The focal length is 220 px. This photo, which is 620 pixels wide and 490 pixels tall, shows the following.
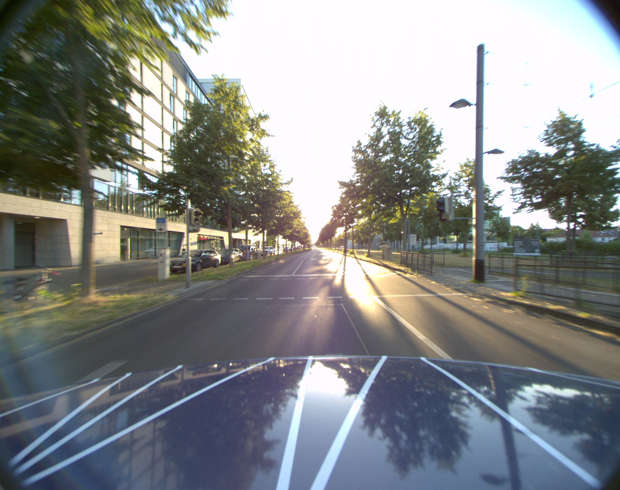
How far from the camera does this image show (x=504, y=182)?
16.6m

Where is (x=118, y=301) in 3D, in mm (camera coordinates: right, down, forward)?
(-6038, 1696, 6829)

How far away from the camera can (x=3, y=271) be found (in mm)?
13848

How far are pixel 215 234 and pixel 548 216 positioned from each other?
4754 centimetres

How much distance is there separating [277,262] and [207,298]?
1576 cm

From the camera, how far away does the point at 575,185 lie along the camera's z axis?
13.1 meters

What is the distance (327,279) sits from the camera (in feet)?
36.0

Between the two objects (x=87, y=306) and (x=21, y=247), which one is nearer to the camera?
(x=87, y=306)

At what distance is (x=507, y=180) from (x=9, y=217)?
3462 centimetres

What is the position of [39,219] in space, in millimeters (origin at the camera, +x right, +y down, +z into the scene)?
(-19904, -2010, 15951)

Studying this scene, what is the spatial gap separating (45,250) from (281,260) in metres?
19.5

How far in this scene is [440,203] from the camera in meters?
8.12

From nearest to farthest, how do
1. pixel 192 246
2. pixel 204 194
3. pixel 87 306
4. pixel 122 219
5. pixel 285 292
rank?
pixel 87 306 < pixel 285 292 < pixel 204 194 < pixel 122 219 < pixel 192 246

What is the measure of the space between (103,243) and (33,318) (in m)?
18.5

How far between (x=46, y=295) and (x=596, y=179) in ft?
84.7

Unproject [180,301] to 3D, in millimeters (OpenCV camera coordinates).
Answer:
(-4203, 1747, 7000)

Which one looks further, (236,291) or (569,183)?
(569,183)

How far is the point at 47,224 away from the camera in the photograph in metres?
16.5

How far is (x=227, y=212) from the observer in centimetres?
1478

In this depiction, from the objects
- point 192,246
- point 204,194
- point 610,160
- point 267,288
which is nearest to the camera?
point 267,288

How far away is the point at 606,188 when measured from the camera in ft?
45.1

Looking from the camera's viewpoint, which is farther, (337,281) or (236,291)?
(337,281)

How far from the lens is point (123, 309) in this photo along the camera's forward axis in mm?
5561
